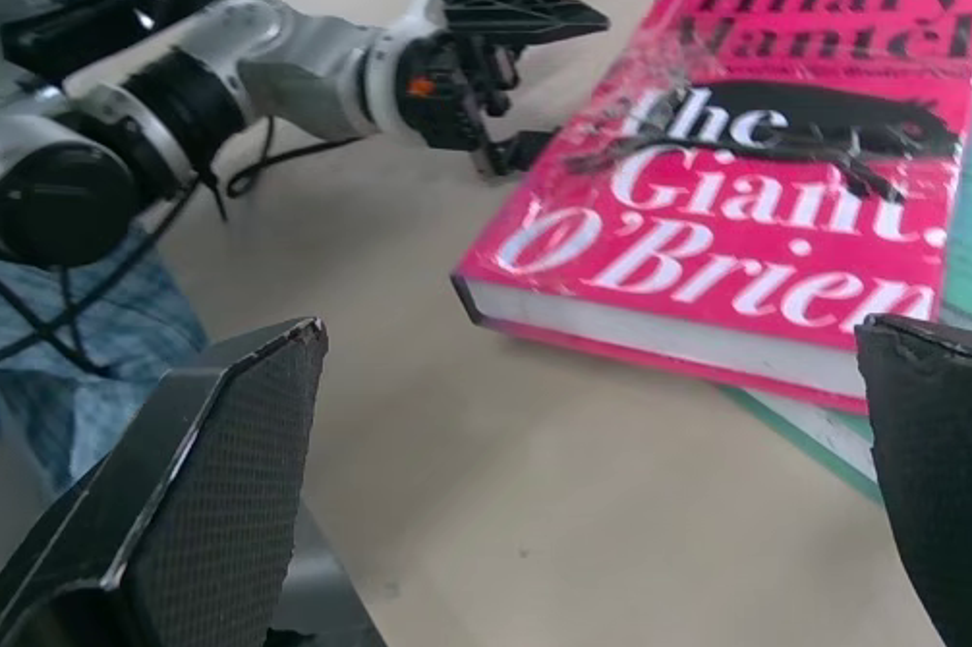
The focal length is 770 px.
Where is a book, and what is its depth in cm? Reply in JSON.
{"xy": [746, 196], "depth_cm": 25.4}
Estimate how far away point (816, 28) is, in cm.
31.2
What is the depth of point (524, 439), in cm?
26.6
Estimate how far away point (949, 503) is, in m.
0.08
